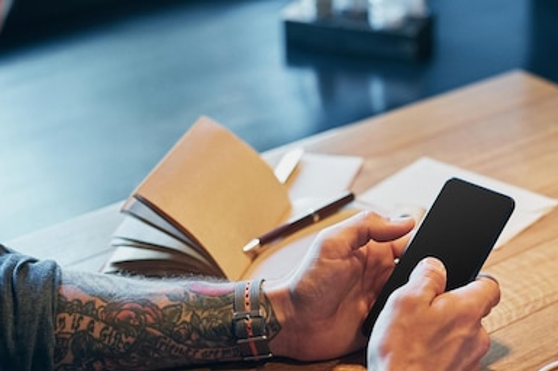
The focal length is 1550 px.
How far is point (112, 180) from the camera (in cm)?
162.2
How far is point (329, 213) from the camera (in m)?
1.32
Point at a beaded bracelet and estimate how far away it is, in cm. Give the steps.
Location: (250, 322)
Endpoints: (245, 281), (254, 360)
Size in pixels = √((254 - 245)² + (360 - 281)²) = 80 px
Actual size ≈ 5.8 cm
Depth = focal length · actual size / size in pixels = 1550 · 5.8 / 80 = 112.4 cm
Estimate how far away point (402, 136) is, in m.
1.48
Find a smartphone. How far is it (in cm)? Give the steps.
Location: (451, 238)
Endpoints: (361, 328), (500, 193)
Size in pixels = √((500 - 361)² + (328 - 193)²) = 194 px
Actual size ≈ 14.4 cm
Depth = focal length · actual size / size in pixels = 1550 · 14.4 / 194 = 115.1 cm
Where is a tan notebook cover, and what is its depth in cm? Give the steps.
Location: (200, 207)
Endpoints: (106, 271), (264, 161)
Size in pixels = √((264 - 106)² + (271 - 161)²) = 193 px
Actual size ≈ 15.6 cm
Depth = focal length · actual size / size in pixels = 1550 · 15.6 / 193 = 125.3 cm
